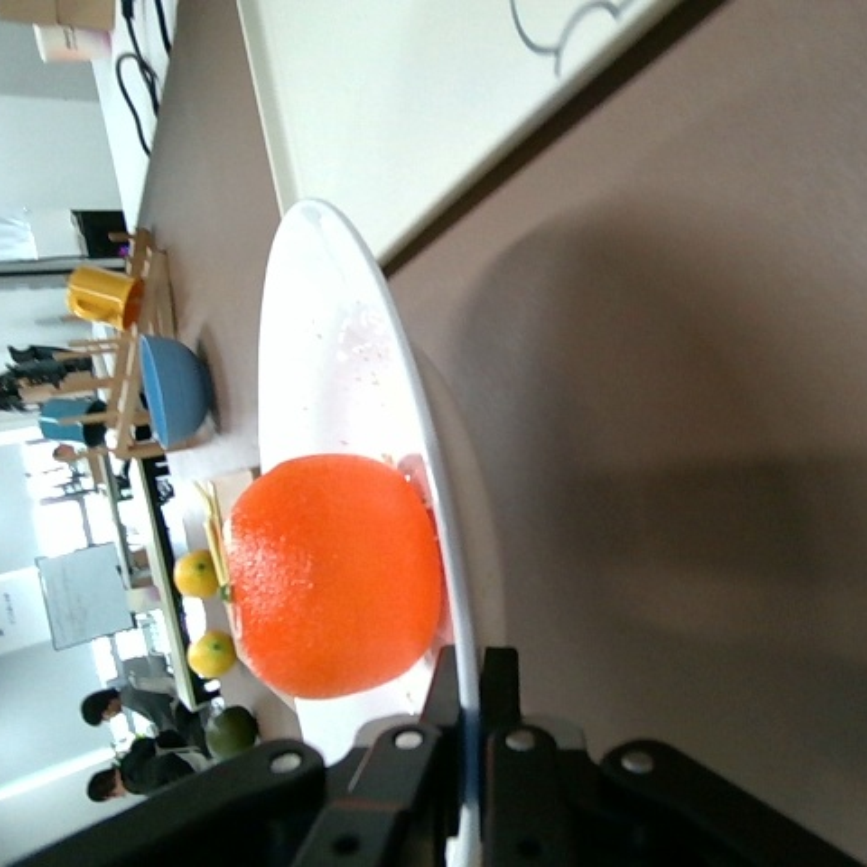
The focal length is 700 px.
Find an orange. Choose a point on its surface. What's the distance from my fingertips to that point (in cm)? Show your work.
Where the fingertips would meet: at (484, 691), depth ≈ 16.4 cm
Orange: at (335, 559), depth ≈ 17.6 cm
Ahead = object depth - fingertip depth = 17.6 - 16.4 = 1.2 cm
Right of the fingertips ≈ -3.8 cm
Down from the fingertips ≈ -2.9 cm
Total distance = √(ahead² + right² + down²) = √(1.2² + (-3.8)² + (-2.9)²) = 4.9 cm
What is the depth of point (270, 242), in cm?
51.8
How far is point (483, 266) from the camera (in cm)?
28.0
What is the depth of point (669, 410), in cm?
20.8
